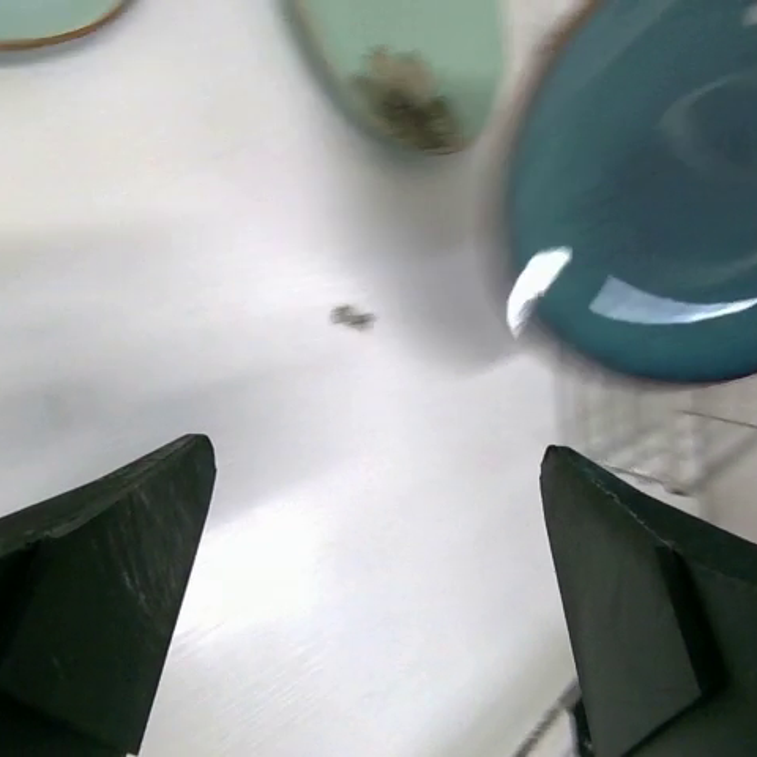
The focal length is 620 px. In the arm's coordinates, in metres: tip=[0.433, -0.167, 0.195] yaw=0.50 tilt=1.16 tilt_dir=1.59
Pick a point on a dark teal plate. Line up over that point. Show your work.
Dark teal plate: pixel (680, 125)
Spot straight below the gripper: (94, 440)
Error right in the image ~ 0.159 m
Error up in the image ~ 0.134 m
Image right, in the arm's axes = (cos(yaw), sin(yaw)) = (cos(0.50), sin(0.50)) = (0.878, 0.479)
Image up, in the arm's axes = (-sin(yaw), cos(yaw)) = (-0.479, 0.878)
Move = error right * image right + error up * image up = 0.159 * (0.878, 0.479) + 0.134 * (-0.479, 0.878) = (0.075, 0.194) m
Target = tip + move = (0.433, -0.167) + (0.075, 0.194) = (0.508, 0.027) m
Length of the move = sqrt(0.075**2 + 0.194**2) = 0.208 m
Lined up before moving (within 0.02 m)? 0.208 >= 0.02, so no
